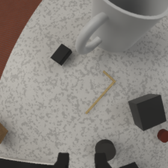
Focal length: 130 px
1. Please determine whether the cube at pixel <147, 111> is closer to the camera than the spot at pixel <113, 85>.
yes
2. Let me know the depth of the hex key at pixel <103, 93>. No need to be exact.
I'd estimate 0.19 metres.
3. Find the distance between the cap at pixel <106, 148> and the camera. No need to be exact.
Estimated at 0.17 metres.
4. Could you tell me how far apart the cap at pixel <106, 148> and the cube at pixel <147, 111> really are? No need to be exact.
Best guess: 0.08 metres.
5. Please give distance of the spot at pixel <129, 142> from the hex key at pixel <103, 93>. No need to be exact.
approx 0.09 metres
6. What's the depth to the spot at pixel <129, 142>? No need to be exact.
0.19 metres or so.
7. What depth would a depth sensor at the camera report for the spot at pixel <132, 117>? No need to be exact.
Somewhere near 0.19 metres.
